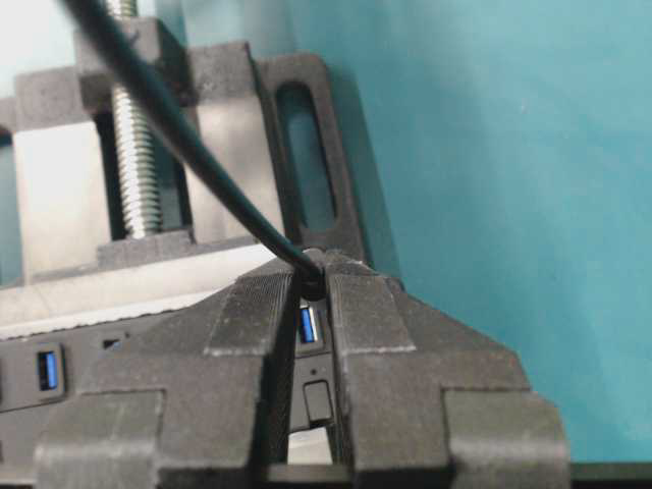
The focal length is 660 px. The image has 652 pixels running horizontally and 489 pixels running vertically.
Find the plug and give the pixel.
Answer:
(314, 286)

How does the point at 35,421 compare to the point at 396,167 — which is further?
the point at 396,167

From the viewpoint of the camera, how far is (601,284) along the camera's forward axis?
0.951 ft

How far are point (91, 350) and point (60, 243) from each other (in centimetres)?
5.4

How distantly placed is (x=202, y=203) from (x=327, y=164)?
6.2cm

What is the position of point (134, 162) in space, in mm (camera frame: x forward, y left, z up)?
(248, 70, 33)

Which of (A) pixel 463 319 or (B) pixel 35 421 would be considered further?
(A) pixel 463 319

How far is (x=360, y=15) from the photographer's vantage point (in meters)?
0.320

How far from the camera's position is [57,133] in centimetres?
26.7

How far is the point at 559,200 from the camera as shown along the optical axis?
0.980ft

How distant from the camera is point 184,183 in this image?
28.5cm

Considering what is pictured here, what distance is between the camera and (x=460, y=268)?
0.290 m

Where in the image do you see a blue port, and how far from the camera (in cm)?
[307, 324], 22.4 cm

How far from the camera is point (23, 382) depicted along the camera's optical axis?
0.705 ft

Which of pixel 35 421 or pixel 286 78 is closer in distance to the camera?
pixel 35 421

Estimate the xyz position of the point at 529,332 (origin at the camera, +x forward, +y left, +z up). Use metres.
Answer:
(0.284, -0.089, -0.035)

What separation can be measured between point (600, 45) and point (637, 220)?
0.289 ft

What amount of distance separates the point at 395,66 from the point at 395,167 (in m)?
0.051

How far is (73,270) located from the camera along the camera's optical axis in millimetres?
232
